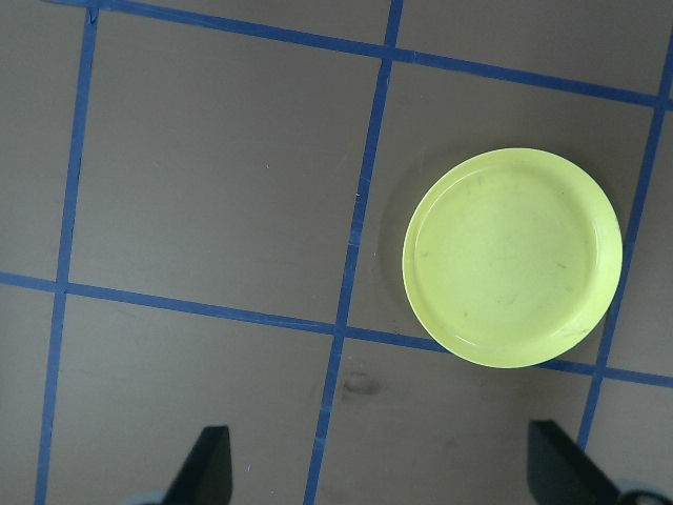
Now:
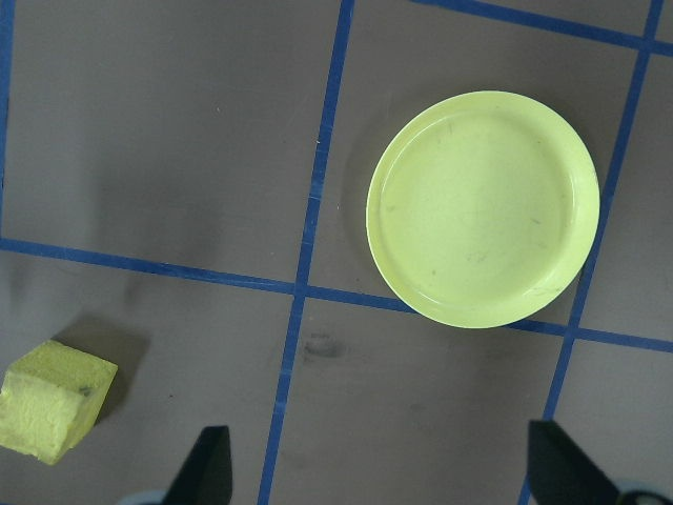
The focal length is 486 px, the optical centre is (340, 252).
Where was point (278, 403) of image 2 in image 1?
[318, 439]
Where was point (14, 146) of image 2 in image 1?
[84, 200]
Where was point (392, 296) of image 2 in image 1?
[426, 336]
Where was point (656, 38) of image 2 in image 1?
[670, 96]
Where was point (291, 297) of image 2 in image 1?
[331, 337]
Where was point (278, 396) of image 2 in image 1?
[318, 431]
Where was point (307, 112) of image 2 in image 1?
[348, 167]
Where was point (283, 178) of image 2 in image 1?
[325, 227]
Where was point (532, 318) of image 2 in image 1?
[561, 358]
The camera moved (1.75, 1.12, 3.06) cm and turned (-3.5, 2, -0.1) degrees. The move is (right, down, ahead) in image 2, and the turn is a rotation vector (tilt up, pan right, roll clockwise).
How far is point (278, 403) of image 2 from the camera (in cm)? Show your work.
In image 1: (318, 439)
Lens distortion: small
With the camera's turn undone = (318, 439) rotated by (3.5, -2, 0.1) degrees = (301, 406)
Disparity in x = 301 - 278 = 23 px
Pixels from centre = 301 - 340 = -39 px
Depth = (focal length * move right - pixels from centre * move ahead) / disparity = (486 * 1.75 - (-39) * 3.06) / 23 = (850.5 - (-119.34)) / 23 = 969.84 / 23 = 42.2 cm
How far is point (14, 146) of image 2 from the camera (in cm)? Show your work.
In image 1: (84, 200)
Lens distortion: small
With the camera's turn undone = (84, 200) rotated by (3.5, -2, 0.1) degrees = (60, 168)
Disparity in x = 60 - 14 = 46 px
Pixels from centre = 60 - 340 = -280 px
Depth = (focal length * move right - pixels from centre * move ahead) / disparity = (486 * 1.75 - (-280) * 3.06) / 46 = (850.5 - (-856.8)) / 46 = 1707.3 / 46 = 37.1 cm
